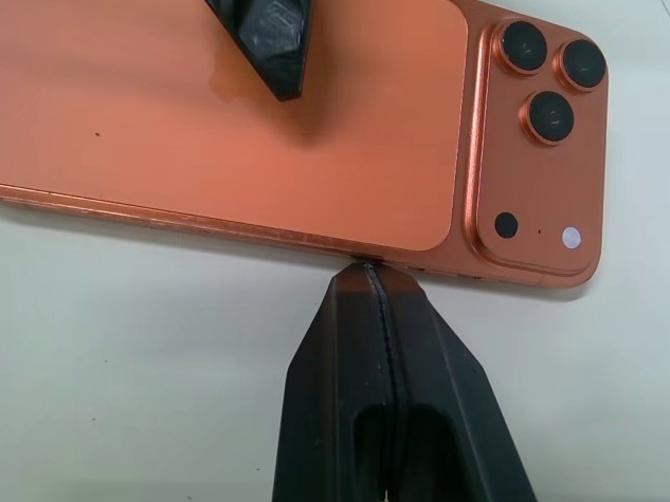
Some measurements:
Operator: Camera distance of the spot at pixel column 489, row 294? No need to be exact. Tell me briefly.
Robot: Depth: 11 cm.
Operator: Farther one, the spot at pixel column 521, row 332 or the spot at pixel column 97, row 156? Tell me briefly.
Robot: The spot at pixel column 521, row 332.
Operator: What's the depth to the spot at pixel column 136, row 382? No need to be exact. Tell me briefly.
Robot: 9 cm, roughly.
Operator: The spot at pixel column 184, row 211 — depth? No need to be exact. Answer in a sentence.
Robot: It's 8 cm away.
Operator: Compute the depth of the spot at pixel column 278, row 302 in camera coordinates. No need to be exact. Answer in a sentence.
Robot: It's roughly 10 cm from the lens.
